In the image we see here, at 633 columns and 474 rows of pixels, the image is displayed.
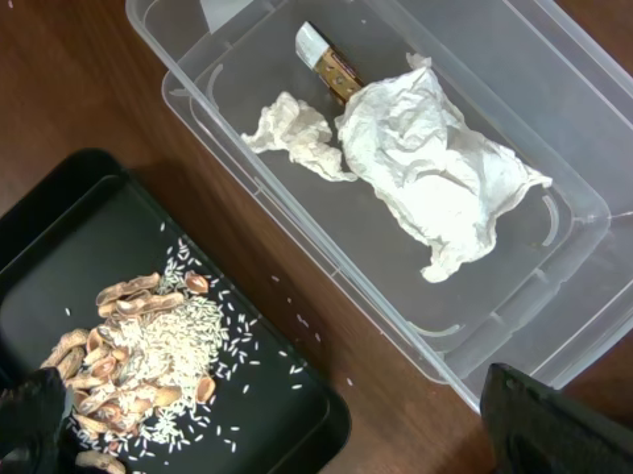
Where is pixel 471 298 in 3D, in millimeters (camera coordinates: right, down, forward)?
(115, 46, 332)

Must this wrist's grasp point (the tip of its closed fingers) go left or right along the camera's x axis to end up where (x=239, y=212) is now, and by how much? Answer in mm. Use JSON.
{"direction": "left", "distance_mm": 51}

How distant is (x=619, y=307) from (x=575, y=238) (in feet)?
0.37

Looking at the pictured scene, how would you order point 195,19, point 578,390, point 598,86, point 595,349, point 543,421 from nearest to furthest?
point 543,421, point 595,349, point 598,86, point 195,19, point 578,390

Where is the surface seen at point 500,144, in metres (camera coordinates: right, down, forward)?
(0.142, -0.072, 0.347)

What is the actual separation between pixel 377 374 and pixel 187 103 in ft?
0.84

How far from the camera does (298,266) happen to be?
1.078 feet

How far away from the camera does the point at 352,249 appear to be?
32.9cm

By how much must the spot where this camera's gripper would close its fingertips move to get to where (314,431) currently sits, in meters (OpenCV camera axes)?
(0.008, 0.108, 0.219)

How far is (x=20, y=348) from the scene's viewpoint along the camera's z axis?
30.3 centimetres

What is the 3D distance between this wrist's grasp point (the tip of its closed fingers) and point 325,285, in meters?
0.23

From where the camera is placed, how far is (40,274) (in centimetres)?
31.0

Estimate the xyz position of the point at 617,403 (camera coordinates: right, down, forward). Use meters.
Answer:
(0.223, 0.124, 0.336)

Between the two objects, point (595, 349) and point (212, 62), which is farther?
point (212, 62)

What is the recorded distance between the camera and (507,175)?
0.32 meters

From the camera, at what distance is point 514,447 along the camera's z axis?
3.45 inches

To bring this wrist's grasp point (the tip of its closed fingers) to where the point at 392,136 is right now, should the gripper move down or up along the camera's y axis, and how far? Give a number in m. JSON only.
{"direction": "up", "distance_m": 0.103}

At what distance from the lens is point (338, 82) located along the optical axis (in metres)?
0.31

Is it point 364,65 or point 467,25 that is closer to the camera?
point 467,25

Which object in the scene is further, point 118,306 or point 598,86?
point 118,306

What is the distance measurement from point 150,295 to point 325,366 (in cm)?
14.1

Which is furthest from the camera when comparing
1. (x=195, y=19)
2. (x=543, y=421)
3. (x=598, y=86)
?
(x=195, y=19)

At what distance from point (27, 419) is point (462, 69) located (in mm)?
361

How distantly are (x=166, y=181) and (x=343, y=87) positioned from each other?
152 millimetres

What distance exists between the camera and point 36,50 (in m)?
0.33

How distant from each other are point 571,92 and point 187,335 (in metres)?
0.31

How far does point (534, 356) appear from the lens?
26.3cm
